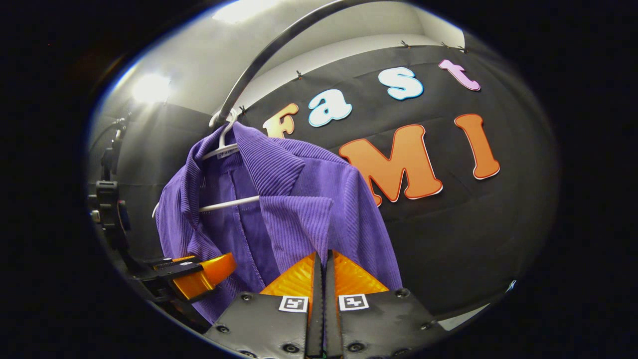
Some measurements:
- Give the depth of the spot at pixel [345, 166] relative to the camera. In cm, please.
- roughly 21.8 centimeters
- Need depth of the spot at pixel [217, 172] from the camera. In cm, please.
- roughly 24.2 centimeters
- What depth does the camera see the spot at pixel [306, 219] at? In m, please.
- roughly 0.144 meters
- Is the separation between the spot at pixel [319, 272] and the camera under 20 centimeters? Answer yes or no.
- yes
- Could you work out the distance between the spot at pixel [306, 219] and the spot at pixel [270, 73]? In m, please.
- roughly 2.133 meters
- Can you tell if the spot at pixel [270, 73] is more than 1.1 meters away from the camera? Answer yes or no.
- yes
